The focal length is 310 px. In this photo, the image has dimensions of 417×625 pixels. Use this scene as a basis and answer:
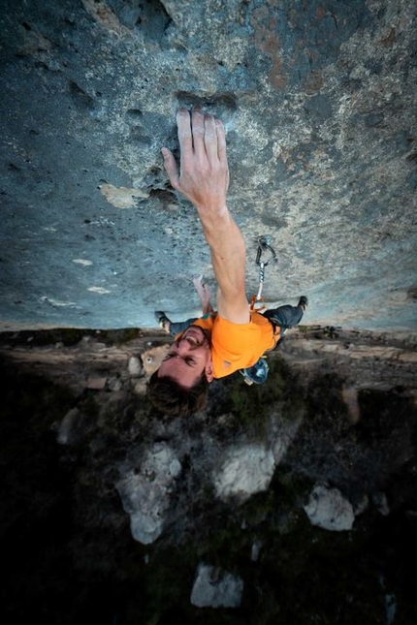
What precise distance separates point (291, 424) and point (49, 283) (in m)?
5.03

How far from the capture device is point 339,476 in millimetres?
5898

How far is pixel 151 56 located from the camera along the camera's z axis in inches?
37.9

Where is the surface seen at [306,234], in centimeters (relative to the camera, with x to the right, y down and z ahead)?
(61, -48, 193)

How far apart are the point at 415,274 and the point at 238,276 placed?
2069 mm

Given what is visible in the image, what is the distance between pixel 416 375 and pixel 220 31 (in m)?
5.72

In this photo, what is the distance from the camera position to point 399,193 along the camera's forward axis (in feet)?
5.29

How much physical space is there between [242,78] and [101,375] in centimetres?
495

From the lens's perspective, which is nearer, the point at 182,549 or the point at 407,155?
the point at 407,155

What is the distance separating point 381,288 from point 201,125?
239cm

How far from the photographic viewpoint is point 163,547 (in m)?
5.38

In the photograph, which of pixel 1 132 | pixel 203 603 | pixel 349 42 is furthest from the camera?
pixel 203 603

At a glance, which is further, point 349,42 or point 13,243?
point 13,243

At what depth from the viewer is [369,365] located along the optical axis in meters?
5.18

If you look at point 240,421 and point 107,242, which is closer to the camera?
point 107,242

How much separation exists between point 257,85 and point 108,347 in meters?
4.03

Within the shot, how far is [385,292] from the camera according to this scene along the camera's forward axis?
9.56ft

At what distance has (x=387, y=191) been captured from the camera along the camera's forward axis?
5.23ft

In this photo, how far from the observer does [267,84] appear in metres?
1.06

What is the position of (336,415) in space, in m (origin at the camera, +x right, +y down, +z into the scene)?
(2.44, 1.95, 5.90)

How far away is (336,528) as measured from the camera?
18.7 feet

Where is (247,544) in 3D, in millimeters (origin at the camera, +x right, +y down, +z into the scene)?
(702, 4141, 5559)

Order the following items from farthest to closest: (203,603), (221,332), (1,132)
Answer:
(203,603) → (221,332) → (1,132)
